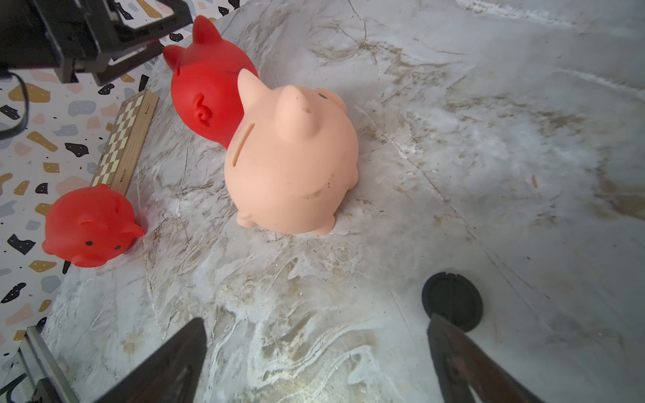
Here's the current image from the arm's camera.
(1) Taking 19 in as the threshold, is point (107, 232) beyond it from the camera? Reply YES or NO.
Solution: NO
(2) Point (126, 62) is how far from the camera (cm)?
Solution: 25.0 cm
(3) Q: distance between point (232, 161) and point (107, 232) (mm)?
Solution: 323 mm
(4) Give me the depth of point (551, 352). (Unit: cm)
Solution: 12.8 cm
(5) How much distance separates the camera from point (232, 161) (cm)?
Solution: 16.2 cm
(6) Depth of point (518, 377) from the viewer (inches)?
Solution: 5.2 in
